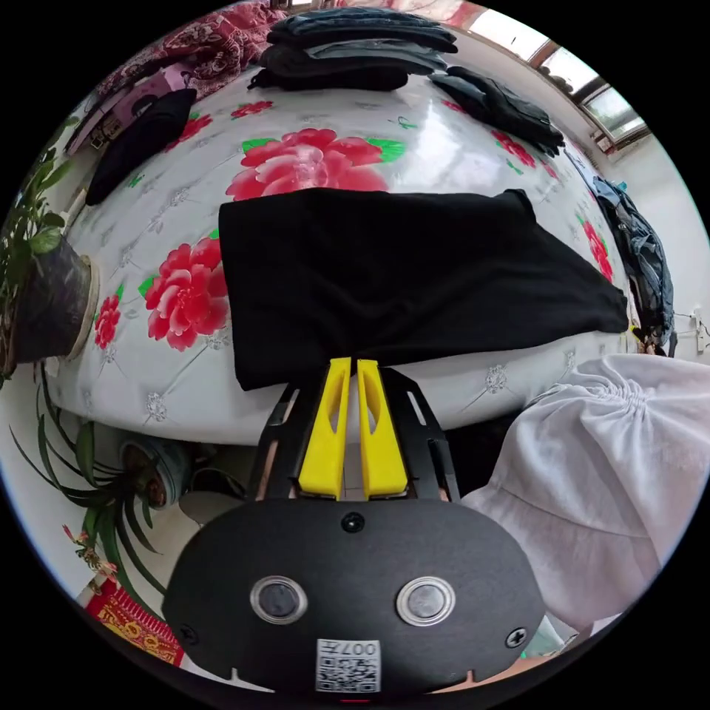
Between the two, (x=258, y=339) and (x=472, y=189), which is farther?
(x=472, y=189)

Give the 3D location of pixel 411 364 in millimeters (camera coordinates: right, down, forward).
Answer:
(57, 5, 222)

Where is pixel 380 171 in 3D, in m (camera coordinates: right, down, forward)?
(0.032, -0.275, 0.231)

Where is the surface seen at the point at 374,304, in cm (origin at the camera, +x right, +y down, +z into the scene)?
(1.6, -5.6, 20.8)

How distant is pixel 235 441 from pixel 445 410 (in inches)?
9.84

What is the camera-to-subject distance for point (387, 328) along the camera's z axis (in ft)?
0.68

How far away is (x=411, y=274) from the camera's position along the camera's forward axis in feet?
0.70

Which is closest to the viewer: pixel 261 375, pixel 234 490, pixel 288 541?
pixel 288 541

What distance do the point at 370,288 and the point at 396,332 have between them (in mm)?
52

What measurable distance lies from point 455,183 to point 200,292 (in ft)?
1.35

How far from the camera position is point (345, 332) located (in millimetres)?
203

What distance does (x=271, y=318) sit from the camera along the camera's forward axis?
0.19 m

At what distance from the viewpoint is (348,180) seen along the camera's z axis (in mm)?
224

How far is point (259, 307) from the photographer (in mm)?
188

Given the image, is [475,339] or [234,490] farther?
[234,490]

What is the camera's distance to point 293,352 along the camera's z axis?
7.59 inches

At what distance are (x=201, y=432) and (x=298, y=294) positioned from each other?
201mm

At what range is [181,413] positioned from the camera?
19.2 centimetres

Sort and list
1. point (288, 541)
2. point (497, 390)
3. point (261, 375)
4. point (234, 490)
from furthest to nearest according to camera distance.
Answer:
point (234, 490) > point (497, 390) > point (261, 375) > point (288, 541)

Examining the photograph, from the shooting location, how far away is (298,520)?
0.149ft

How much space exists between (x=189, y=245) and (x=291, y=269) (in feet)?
0.56

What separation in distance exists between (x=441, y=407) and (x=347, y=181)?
31.9 centimetres
